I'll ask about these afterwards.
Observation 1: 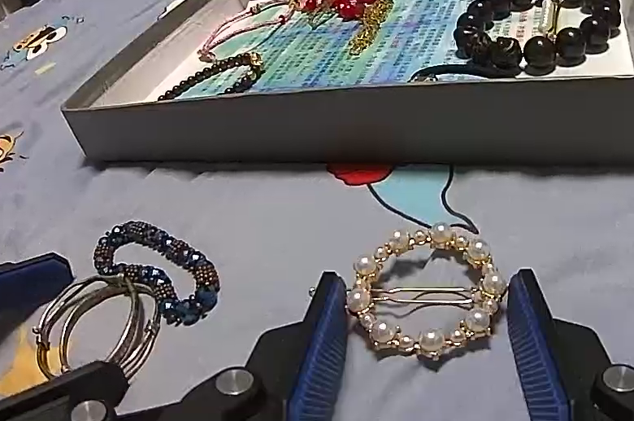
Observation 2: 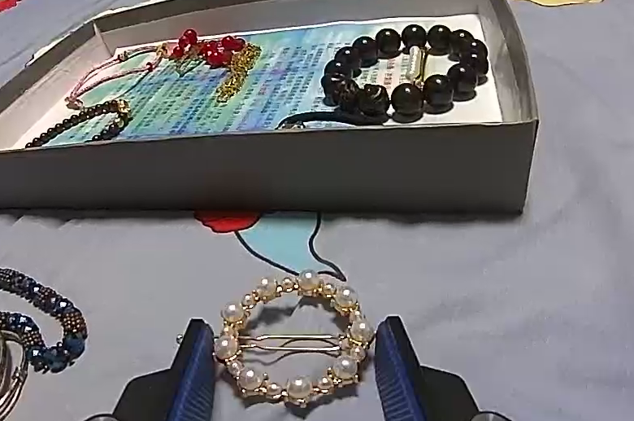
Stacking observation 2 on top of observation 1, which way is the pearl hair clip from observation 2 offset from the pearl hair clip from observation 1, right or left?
Left.
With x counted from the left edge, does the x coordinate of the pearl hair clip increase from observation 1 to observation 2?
No.
